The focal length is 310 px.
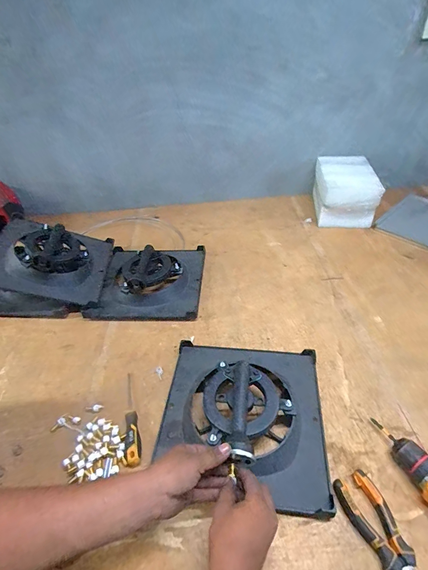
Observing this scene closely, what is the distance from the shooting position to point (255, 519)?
14.61 inches

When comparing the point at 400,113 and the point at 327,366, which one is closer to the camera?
the point at 327,366

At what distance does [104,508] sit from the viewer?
0.362m

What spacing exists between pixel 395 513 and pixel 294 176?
1.078m

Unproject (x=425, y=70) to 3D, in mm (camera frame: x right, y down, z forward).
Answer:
(673, -683, 999)

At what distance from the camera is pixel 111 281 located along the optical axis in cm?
88.6

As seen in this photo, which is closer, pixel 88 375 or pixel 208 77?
pixel 88 375

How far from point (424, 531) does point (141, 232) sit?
105.0 centimetres

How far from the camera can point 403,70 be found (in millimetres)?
1000

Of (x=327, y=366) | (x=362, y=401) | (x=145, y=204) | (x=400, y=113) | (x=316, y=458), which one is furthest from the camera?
(x=145, y=204)

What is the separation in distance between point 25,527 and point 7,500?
0.035m

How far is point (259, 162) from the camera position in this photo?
1216mm

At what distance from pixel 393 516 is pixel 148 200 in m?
1.310

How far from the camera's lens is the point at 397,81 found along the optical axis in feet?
3.341

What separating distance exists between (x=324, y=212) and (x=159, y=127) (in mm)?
664

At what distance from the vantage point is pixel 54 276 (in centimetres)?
83.8

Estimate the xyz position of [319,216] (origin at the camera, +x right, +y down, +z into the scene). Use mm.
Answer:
(364, -236, 1082)

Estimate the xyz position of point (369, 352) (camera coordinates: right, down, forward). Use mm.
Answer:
(348, 151, 702)

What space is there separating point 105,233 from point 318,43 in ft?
3.052

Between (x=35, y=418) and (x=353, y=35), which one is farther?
(x=353, y=35)

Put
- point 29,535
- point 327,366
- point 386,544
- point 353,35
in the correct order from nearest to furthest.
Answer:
point 29,535
point 386,544
point 327,366
point 353,35

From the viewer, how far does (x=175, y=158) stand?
1.240m

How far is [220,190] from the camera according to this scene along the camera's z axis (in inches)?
51.65
